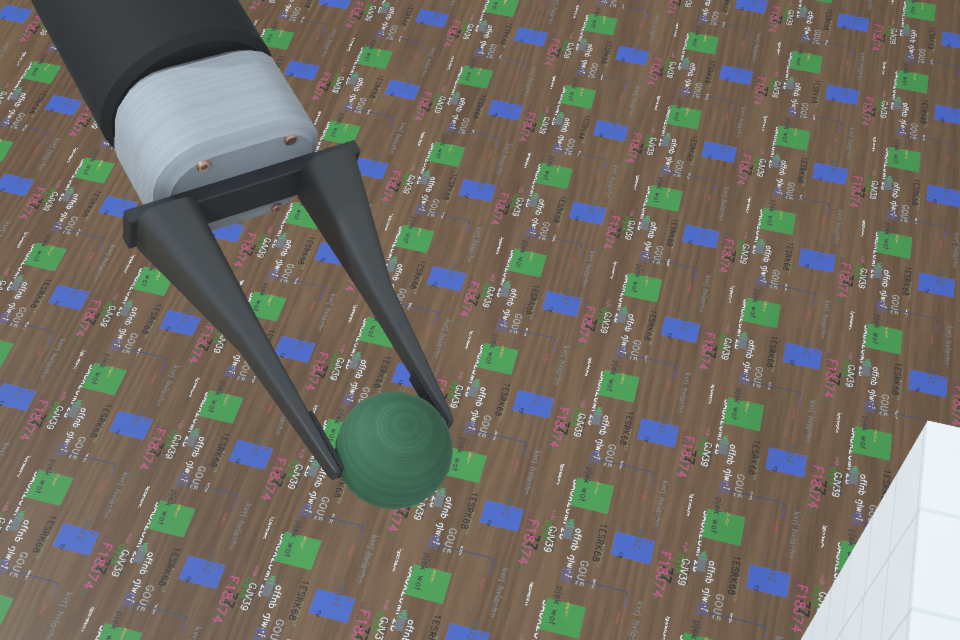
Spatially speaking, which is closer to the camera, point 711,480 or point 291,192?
point 291,192

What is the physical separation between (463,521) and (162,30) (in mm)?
1114

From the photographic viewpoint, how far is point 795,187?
1802 mm

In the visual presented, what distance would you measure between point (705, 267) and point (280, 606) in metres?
0.71

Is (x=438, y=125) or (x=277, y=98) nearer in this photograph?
(x=277, y=98)

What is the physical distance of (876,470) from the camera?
61.16 inches

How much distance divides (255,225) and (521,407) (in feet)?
1.52

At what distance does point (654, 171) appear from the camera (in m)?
1.82

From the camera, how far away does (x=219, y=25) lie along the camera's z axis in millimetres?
469

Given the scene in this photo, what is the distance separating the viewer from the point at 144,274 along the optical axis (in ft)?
5.64

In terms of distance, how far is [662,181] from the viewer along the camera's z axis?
1809 mm

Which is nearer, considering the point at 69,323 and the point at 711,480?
the point at 711,480

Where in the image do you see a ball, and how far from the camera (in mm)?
(394, 450), 416 mm

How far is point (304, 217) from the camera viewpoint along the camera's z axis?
69.86 inches

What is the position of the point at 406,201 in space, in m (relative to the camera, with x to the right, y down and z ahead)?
(-0.103, -0.165, 1.790)

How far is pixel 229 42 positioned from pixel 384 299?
4.41 inches

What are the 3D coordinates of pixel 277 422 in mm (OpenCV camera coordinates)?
(-251, 127, 1593)

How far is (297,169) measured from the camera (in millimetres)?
476
